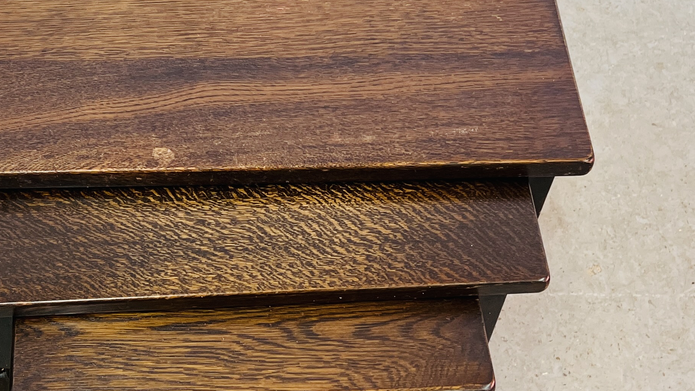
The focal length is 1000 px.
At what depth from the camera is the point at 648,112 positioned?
6.61 ft

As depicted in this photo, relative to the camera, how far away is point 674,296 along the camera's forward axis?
1.74 meters

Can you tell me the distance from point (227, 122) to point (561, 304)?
2.77ft

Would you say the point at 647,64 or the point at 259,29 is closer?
the point at 259,29

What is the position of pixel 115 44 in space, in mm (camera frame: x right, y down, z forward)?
(-266, -173, 1131)

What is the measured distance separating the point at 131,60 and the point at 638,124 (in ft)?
3.87

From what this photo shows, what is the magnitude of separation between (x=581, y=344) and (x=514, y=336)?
108mm

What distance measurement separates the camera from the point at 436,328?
1.08m

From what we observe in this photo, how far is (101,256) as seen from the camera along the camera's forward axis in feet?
3.36

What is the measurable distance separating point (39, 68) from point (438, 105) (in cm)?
45

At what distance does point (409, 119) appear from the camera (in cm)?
110

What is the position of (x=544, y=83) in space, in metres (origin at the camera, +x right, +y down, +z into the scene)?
(0.22, -0.12, 1.16)

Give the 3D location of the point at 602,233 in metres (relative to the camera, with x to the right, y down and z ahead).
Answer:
(0.45, 0.07, 1.82)

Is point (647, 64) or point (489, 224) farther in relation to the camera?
point (647, 64)

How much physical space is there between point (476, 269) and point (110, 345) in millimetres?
394

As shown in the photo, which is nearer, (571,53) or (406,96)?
(406,96)

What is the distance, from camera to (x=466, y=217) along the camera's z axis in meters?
1.10

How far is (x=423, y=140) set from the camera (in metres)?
1.08

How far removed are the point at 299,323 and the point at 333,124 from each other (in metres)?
0.22

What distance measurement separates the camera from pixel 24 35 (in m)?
1.13

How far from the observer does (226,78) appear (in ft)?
3.66
